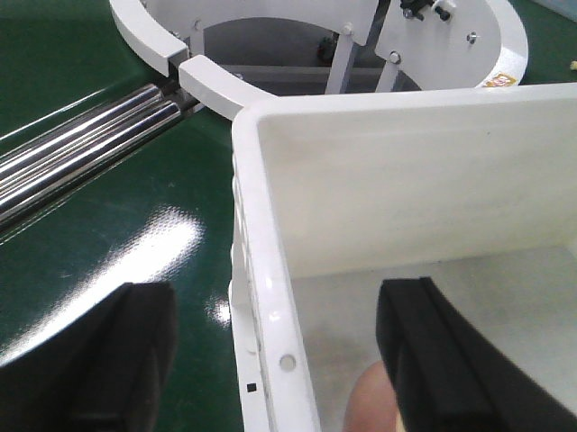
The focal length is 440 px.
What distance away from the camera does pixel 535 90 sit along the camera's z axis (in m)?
0.29

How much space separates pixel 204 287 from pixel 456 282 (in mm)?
248

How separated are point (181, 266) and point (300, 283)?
0.387ft

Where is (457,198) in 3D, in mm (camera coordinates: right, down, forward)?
(145, 1, 359)

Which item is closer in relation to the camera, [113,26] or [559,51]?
[113,26]

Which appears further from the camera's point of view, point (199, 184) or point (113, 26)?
point (113, 26)

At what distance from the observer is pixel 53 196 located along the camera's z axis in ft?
1.56

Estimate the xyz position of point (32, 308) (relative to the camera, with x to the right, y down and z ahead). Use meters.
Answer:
(-0.217, 0.099, 0.403)

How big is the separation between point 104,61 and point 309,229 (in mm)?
417

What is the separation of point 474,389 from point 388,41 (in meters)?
0.92

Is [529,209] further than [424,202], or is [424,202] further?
[529,209]

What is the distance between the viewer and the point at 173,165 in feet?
1.69

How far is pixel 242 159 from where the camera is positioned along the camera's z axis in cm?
23.5

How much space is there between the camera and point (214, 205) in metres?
0.49

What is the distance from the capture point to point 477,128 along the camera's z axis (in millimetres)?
297

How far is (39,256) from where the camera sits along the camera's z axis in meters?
0.43

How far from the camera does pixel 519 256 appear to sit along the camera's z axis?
0.47 meters

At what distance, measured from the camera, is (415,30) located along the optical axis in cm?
84.1

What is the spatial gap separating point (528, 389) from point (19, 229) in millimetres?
479

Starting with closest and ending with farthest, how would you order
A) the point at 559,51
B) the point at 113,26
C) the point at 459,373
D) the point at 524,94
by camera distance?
the point at 459,373, the point at 524,94, the point at 113,26, the point at 559,51

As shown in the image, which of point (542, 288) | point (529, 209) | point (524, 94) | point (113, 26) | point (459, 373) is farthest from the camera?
point (113, 26)

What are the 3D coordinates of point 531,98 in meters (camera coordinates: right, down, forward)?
(0.164, -0.064, 0.290)

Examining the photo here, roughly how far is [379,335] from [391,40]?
87.9 centimetres
